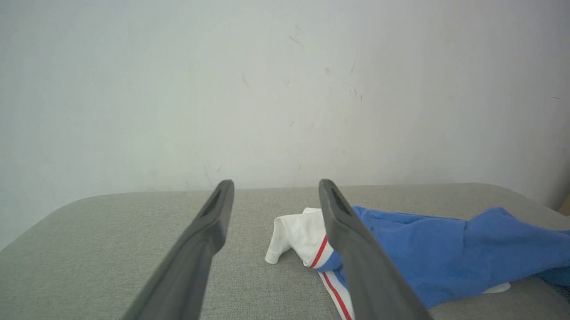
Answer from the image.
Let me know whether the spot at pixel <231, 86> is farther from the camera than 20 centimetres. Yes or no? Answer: Yes
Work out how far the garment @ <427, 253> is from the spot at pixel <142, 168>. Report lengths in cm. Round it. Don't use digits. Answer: Sixty-five centimetres
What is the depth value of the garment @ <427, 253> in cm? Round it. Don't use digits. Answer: Twenty-four centimetres
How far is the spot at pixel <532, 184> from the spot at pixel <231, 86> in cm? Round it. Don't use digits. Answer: One hundred nine centimetres
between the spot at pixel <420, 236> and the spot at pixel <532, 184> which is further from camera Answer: The spot at pixel <532, 184>
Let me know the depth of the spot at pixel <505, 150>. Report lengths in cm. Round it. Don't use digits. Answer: Sixty-eight centimetres
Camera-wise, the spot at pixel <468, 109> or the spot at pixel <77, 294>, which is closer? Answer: The spot at pixel <77, 294>
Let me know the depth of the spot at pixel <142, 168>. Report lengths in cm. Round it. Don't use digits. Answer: Fifty-nine centimetres
